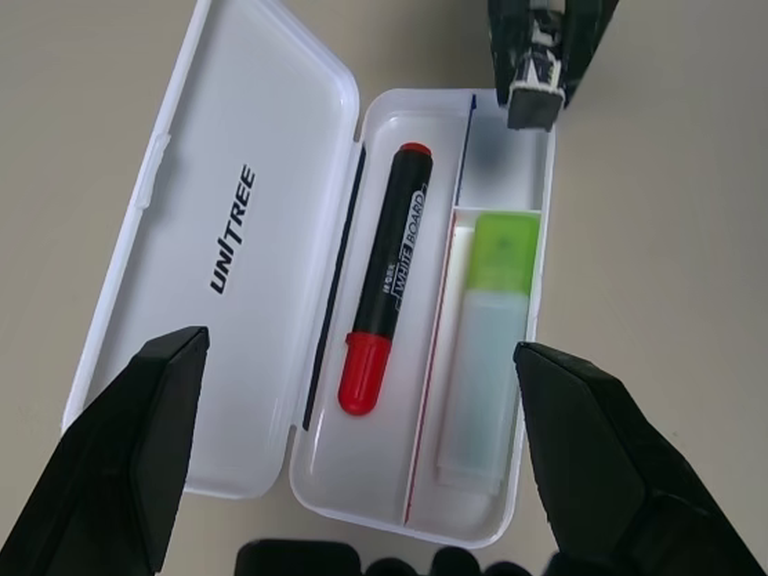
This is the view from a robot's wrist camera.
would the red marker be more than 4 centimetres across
No.
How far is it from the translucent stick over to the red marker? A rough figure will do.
Approx. 6 centimetres.
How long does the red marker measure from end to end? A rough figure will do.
Approx. 13 centimetres.
